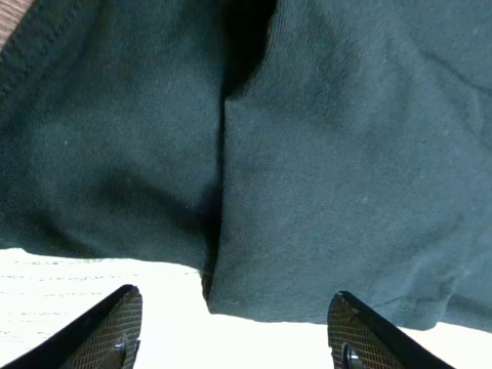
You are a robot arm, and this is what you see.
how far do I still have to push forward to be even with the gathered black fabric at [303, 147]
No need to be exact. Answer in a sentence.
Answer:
The gripper's remaining advance to be level with the gathered black fabric at [303, 147] is 6 cm.
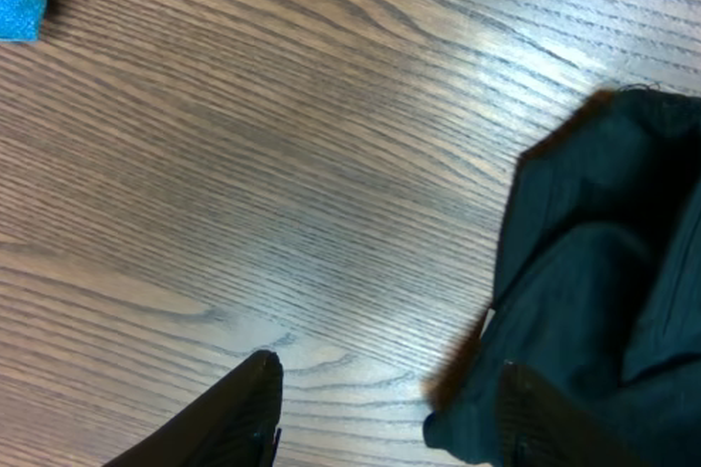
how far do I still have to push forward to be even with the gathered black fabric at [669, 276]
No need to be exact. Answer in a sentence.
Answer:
The gripper's remaining advance to be level with the gathered black fabric at [669, 276] is 9 cm.
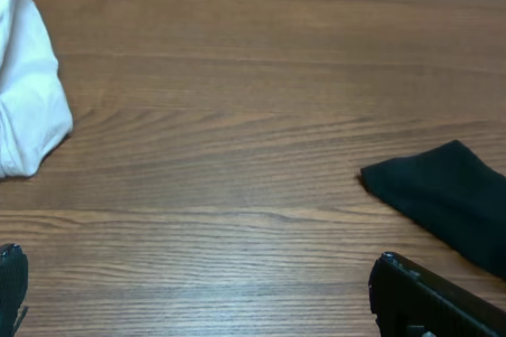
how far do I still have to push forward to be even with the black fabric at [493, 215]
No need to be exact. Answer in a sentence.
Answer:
The gripper's remaining advance to be level with the black fabric at [493, 215] is 24 cm.
